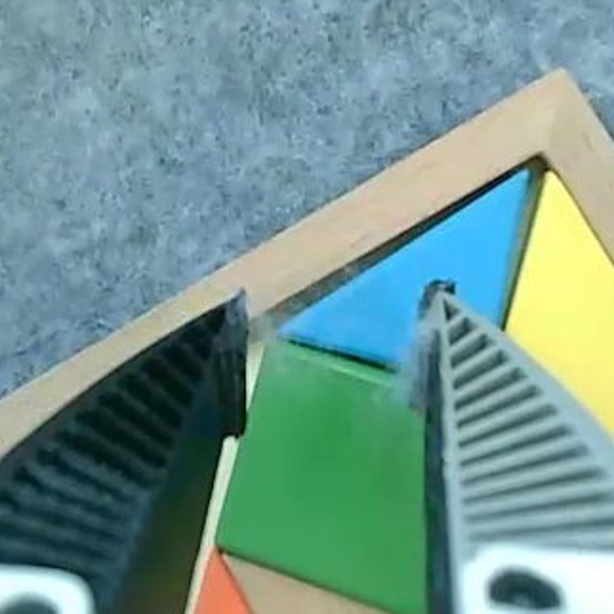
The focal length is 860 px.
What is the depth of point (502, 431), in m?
0.10
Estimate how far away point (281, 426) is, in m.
0.14
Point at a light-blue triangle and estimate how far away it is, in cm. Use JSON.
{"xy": [363, 319], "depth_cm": 13.5}
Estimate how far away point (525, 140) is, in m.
0.13
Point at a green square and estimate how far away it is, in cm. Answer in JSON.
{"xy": [325, 498], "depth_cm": 13.4}
